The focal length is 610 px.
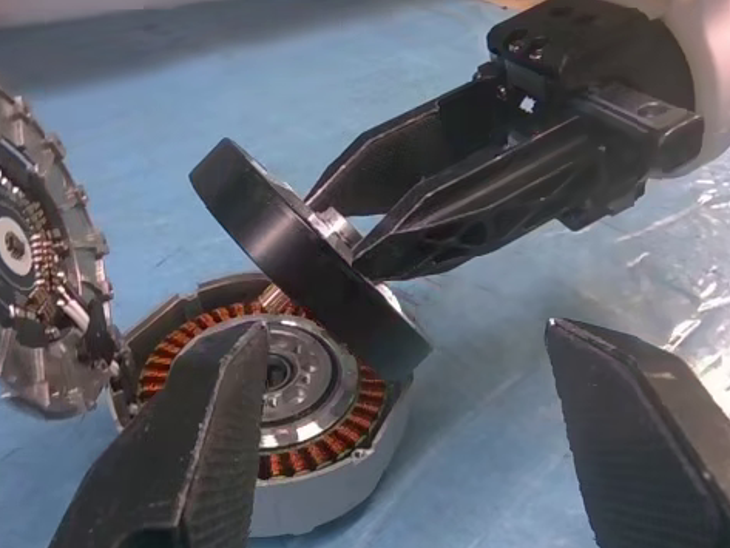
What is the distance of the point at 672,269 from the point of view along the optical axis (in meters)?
0.289

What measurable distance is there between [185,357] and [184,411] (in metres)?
0.013

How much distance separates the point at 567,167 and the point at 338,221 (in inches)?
2.35

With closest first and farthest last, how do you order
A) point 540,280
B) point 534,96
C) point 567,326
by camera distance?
point 567,326 < point 534,96 < point 540,280

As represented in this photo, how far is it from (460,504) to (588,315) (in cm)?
11.1

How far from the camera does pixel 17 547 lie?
0.169m

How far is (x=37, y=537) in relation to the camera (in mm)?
171

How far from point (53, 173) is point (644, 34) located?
0.163 metres

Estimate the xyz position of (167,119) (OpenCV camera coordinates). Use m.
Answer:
(-0.136, -0.107, 0.416)

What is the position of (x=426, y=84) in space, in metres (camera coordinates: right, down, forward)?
(0.048, -0.148, 0.475)

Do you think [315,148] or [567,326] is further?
[315,148]

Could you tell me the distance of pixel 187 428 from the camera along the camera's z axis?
6.8 centimetres

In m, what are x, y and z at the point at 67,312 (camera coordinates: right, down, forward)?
(-0.076, 0.010, 0.152)

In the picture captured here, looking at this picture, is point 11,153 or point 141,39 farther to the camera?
point 141,39

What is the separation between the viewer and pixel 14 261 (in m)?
0.138

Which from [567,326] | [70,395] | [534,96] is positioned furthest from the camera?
[534,96]

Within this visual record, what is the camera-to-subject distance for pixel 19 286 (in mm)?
136

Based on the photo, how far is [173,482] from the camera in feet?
0.202

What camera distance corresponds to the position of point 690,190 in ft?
1.149

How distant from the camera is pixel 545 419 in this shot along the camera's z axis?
0.214 meters

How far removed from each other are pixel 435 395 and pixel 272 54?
1.322 feet

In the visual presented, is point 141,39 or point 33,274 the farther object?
point 141,39

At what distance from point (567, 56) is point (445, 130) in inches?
1.83
